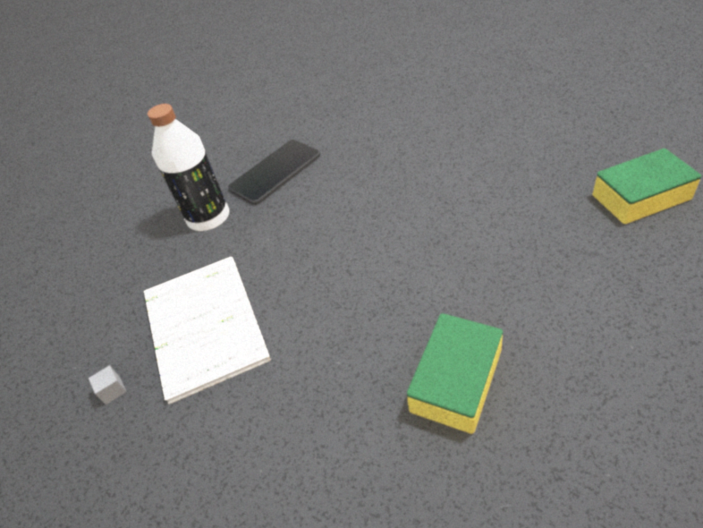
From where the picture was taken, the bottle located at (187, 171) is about 70 centimeters away.
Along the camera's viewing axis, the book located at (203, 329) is 64 centimeters out.
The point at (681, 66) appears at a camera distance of 88 centimeters.
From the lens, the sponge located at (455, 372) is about 53 centimeters away.
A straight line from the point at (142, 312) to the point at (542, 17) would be 90 centimeters long.
